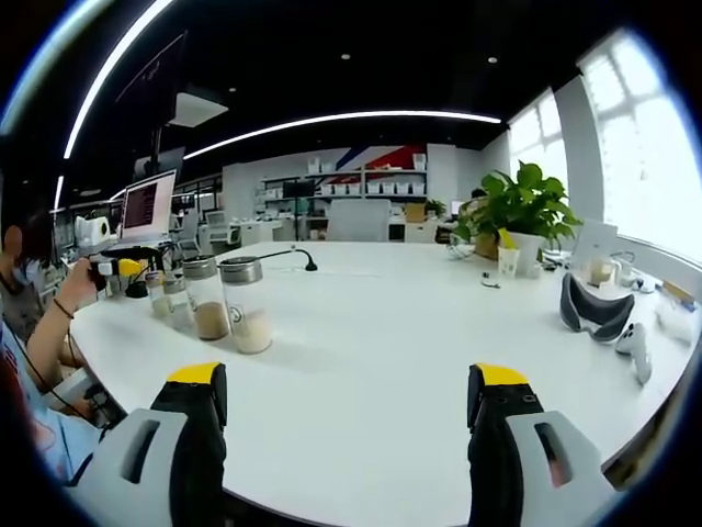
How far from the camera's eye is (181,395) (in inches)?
2.49

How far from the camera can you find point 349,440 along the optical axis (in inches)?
5.94

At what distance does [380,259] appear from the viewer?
81.8 cm

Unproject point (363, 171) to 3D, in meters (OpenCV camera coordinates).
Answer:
(0.337, -2.117, 5.139)

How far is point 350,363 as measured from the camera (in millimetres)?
262

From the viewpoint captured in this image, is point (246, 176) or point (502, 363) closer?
point (502, 363)

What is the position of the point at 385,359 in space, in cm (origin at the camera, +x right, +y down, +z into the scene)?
(4.5, 12.2, 26.7)

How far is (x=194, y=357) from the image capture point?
24.5cm

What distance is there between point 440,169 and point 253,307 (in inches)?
216.98

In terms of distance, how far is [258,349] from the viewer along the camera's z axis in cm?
27.5

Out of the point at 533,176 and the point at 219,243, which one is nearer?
the point at 533,176

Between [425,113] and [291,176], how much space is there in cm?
343.9

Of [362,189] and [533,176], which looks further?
[362,189]

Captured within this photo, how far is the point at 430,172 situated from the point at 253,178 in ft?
14.098

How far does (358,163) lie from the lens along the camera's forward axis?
204.47 inches

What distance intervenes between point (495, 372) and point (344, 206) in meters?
1.657

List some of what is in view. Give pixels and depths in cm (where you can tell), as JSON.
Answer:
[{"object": "potted plant", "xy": [523, 209], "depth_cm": 53.8}, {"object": "controller", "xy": [636, 354]}, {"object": "headset", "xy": [591, 309]}, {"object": "laptop", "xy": [149, 205]}]

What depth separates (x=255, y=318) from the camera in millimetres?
266
